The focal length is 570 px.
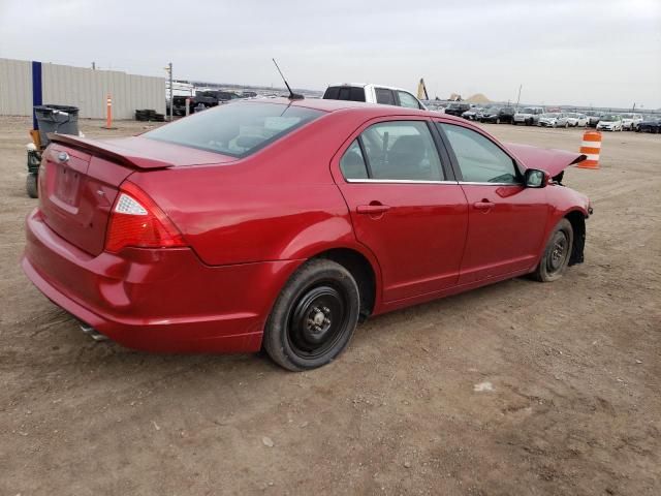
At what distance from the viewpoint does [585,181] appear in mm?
12539

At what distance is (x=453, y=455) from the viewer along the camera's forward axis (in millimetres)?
2736

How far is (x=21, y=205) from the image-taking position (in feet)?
23.7

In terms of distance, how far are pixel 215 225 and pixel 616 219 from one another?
7.58 meters

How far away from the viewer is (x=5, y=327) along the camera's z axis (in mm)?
3688

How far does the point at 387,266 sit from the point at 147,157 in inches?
63.3

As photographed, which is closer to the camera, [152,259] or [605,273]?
[152,259]

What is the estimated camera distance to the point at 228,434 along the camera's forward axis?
2.77 metres

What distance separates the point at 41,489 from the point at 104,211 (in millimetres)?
1246

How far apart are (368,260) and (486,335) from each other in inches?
49.1

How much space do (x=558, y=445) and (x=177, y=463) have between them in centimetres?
187

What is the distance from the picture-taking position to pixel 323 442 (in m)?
2.76

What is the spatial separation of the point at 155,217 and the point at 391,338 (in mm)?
1994

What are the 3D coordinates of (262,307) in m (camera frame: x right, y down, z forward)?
(-0.36, 0.32, 3.01)

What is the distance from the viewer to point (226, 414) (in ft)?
9.61

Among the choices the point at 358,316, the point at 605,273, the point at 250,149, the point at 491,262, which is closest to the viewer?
the point at 250,149

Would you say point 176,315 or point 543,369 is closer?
point 176,315

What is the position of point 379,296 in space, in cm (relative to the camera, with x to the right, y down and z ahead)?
(32, 31, 369)

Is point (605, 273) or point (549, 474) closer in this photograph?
point (549, 474)

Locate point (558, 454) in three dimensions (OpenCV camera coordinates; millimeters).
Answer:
(1123, 1016, 2793)

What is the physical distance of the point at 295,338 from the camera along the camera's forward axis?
3.31 metres

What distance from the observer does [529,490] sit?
99.9 inches

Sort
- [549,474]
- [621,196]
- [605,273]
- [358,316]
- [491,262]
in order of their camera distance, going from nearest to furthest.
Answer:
[549,474]
[358,316]
[491,262]
[605,273]
[621,196]
